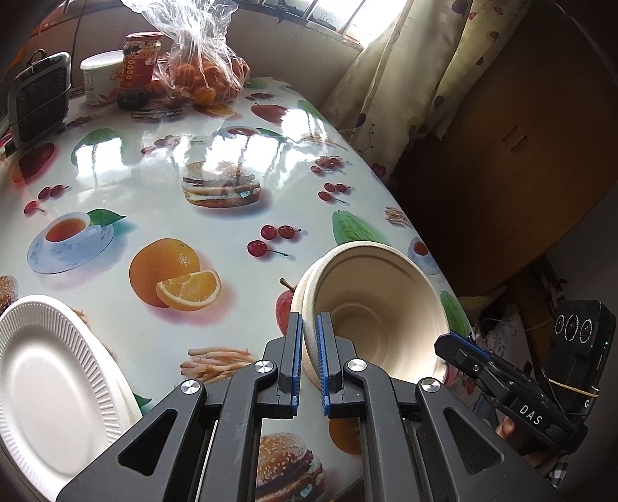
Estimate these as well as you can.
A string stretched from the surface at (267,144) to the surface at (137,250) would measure 9.9 inches.
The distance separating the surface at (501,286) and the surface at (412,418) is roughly 42.6 inches.
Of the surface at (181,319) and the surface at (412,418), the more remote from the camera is the surface at (181,319).
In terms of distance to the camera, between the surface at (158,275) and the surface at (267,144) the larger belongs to the surface at (267,144).
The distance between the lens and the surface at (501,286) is 30.6 inches.
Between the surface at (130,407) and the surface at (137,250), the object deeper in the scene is the surface at (137,250).
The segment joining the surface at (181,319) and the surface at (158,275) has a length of 1.7 inches.
